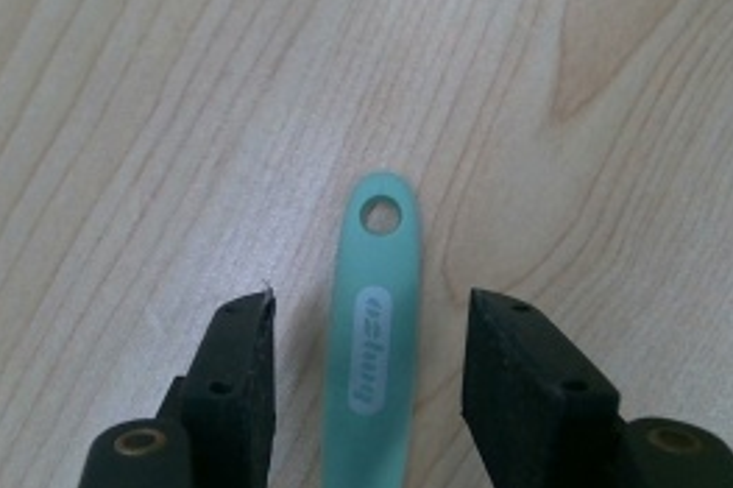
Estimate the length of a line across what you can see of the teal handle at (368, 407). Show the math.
Physical span ≈ 1.7 cm
Opposite edges: (324, 404), (410, 410)
Apparent span = √((410 - 324)² + (410 - 404)²) = 86 px
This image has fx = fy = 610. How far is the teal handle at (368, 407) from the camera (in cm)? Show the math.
Distance from the camera = focal length × physical span / apparent span = 610 × 1.7 / 86 = 12.1 cm
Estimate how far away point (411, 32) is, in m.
0.12
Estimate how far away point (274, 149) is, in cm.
12.4
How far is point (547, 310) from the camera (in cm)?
12.0
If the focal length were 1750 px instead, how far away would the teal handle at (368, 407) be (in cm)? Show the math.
Distance from the camera = focal length × physical span / apparent span = 1750 × 1.7 / 86 = 34.6 cm
